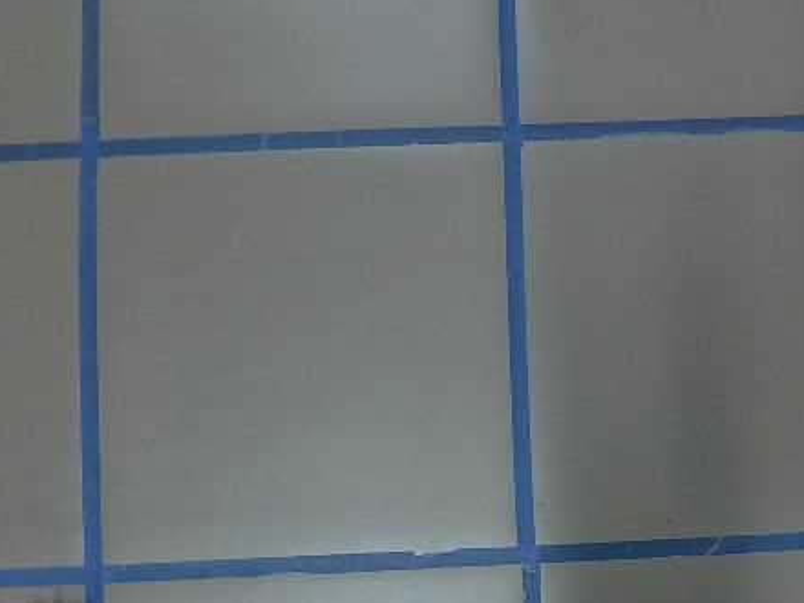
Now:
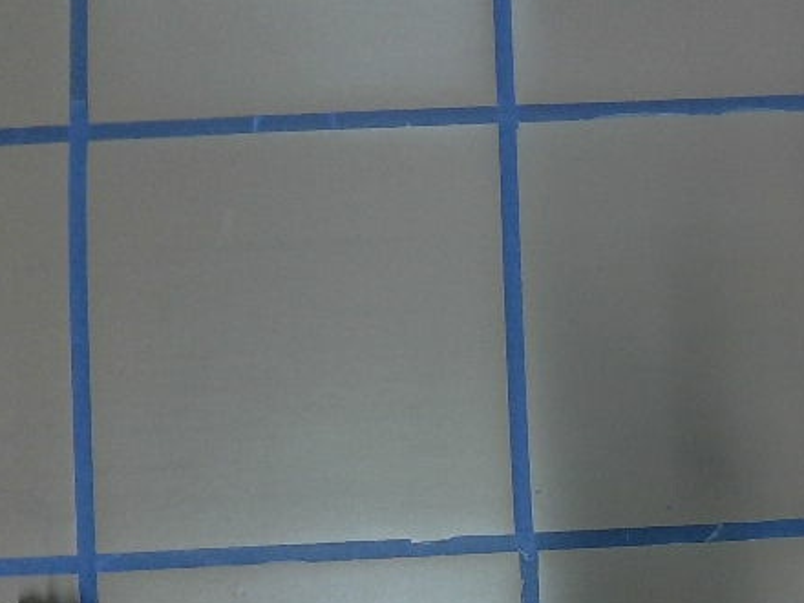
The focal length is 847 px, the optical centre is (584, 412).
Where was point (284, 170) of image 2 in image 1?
[291, 187]
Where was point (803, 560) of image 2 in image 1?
[801, 573]
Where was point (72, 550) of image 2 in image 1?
[79, 561]
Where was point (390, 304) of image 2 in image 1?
[395, 319]
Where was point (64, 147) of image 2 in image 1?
[75, 163]
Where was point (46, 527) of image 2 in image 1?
[54, 538]
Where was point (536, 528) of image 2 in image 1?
[538, 541]
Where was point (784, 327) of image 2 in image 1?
[784, 344]
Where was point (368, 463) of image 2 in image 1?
[372, 476]
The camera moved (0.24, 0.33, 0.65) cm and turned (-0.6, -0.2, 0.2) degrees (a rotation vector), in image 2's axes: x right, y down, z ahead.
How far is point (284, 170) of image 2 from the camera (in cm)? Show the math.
In image 1: (291, 187)
Lens distortion: small
With the camera's turn undone = (291, 187) rotated by (0.6, 0.2, -0.2) degrees = (293, 179)
Shift in x = 293 - 284 = 9 px, too small to triangulate
Estimated depth ~ 47.5 cm
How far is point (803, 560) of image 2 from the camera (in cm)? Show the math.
In image 1: (801, 573)
Lens distortion: small
With the camera's turn undone = (801, 573) rotated by (0.6, 0.2, -0.2) degrees = (804, 563)
Shift in y = 563 - 560 = 3 px, too small to triangulate
Estimated depth ~ 46.9 cm
